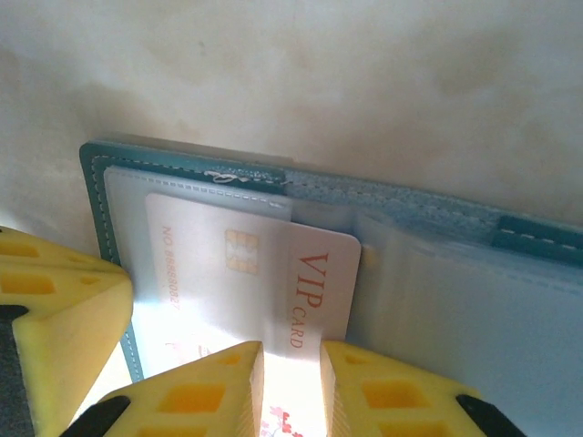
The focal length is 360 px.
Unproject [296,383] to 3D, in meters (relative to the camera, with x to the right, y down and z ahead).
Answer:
(0.001, 0.045, 0.099)

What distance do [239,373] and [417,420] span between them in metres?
0.03

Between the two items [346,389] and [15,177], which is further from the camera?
[15,177]

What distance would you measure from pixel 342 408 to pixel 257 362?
0.03 meters

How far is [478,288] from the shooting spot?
6.8 cm

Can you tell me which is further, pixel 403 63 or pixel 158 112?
pixel 158 112

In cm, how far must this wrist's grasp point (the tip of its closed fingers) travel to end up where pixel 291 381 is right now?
1.1

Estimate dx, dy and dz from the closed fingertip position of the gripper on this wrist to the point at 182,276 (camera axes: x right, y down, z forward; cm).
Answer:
(-3.0, -2.1, 0.5)

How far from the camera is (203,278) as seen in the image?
0.10 m

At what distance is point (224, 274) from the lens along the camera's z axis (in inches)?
3.62

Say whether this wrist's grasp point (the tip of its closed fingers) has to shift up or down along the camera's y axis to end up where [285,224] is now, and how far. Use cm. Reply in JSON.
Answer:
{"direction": "up", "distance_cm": 3.5}

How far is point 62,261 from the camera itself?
96 mm

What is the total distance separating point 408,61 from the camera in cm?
6.2

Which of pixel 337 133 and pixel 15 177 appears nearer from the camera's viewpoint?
pixel 337 133

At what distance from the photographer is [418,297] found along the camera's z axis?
74 millimetres

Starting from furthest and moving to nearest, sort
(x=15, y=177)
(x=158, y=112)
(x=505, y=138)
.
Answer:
(x=15, y=177) > (x=158, y=112) > (x=505, y=138)

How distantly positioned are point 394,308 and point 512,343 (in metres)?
0.02

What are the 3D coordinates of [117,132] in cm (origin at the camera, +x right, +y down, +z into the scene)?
(-4.5, -2.3, 9.2)

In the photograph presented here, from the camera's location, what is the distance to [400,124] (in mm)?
67

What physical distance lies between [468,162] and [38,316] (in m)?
0.09

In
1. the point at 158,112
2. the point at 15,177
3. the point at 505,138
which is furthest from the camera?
the point at 15,177

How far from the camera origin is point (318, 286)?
3.29 inches

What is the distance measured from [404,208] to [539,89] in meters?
0.03

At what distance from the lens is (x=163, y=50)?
7.8cm

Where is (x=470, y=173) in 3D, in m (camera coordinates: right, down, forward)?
(0.033, -0.009, 0.067)

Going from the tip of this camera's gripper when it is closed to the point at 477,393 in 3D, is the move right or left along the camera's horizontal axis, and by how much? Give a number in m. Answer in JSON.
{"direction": "right", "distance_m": 0.034}
